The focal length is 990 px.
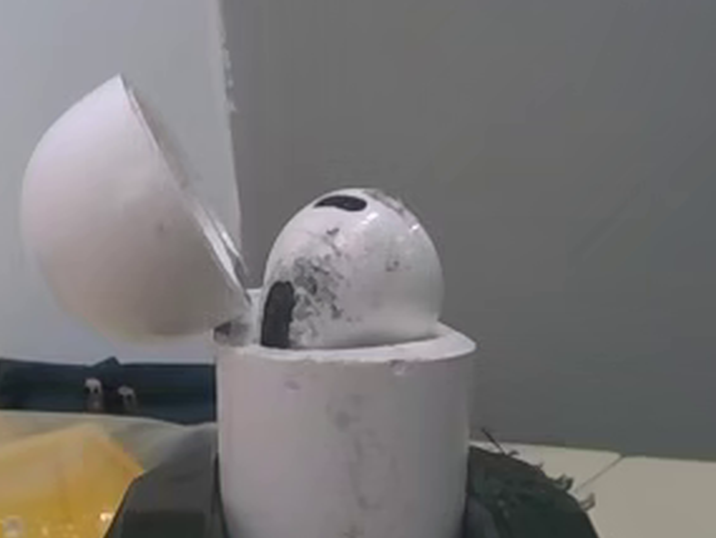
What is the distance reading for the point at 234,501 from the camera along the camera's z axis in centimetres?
7.8

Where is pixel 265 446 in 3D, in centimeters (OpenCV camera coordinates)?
(-0.7, 1.4, 7.6)

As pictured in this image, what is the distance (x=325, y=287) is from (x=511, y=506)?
0.90 inches

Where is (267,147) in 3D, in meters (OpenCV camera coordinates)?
(-0.088, -0.114, 0.957)

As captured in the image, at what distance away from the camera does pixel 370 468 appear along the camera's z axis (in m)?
0.074

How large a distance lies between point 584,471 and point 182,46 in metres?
0.529

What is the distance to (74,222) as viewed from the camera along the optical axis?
74 mm

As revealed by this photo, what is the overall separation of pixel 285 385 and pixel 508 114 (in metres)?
0.846

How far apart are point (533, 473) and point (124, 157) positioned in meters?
0.042

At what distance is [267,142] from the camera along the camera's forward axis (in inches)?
37.66

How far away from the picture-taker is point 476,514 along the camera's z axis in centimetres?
7.9

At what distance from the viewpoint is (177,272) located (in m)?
0.077

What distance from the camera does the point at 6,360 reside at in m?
0.743

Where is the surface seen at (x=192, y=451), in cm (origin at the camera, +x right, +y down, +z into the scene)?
(-1.5, 1.6, 8.5)

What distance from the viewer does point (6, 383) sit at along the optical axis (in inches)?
28.88

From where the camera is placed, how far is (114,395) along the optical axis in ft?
2.134
